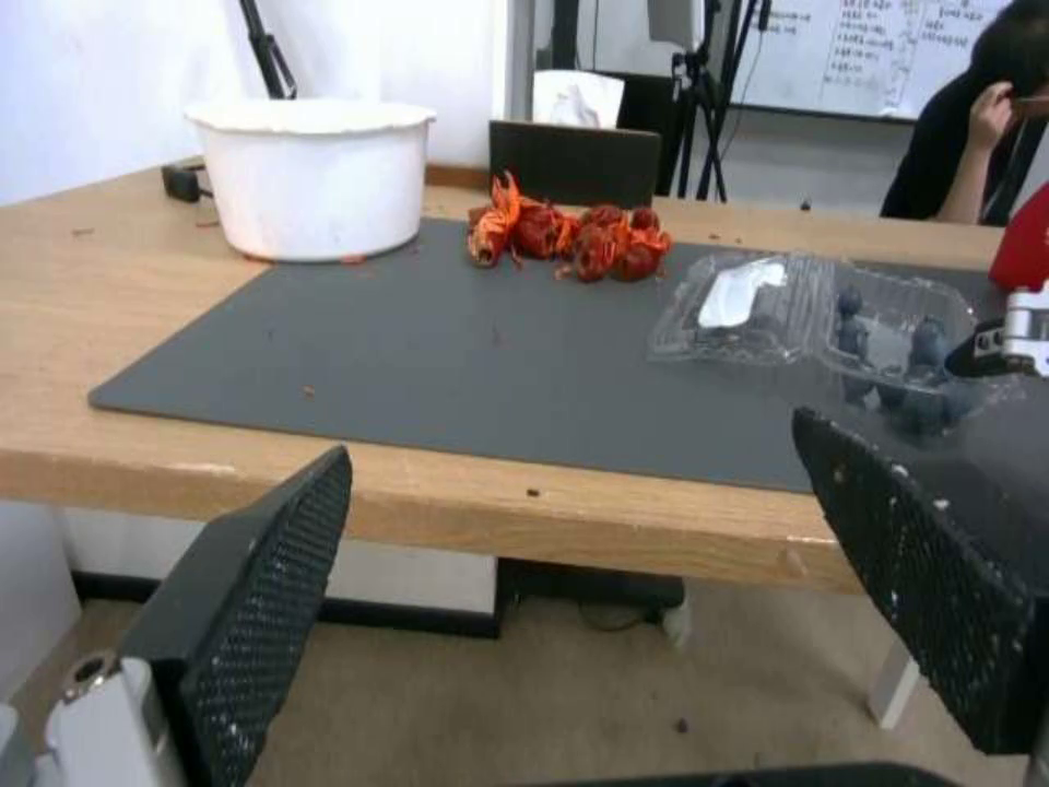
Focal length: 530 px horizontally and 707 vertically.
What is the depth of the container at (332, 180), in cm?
46.3
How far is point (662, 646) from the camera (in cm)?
121.5
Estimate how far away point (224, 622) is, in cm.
7.4
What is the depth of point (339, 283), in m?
0.440
